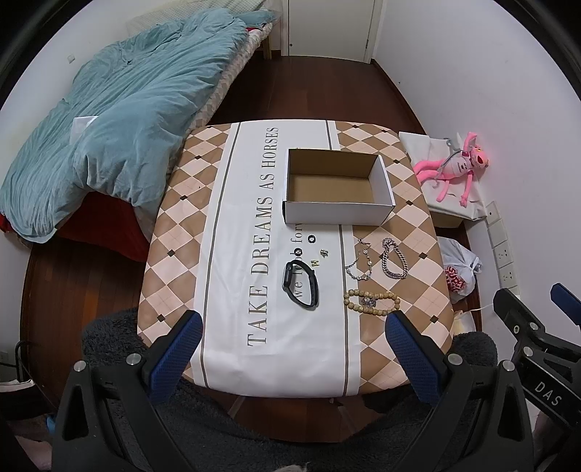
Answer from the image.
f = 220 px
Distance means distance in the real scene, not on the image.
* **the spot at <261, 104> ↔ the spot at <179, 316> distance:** 137 centimetres
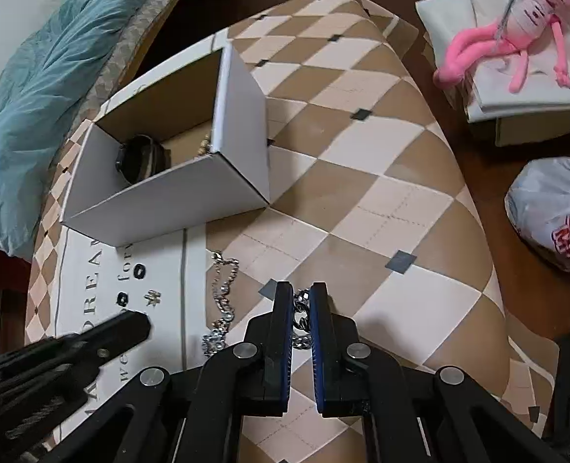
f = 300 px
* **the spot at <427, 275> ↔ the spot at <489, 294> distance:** 4 centimetres
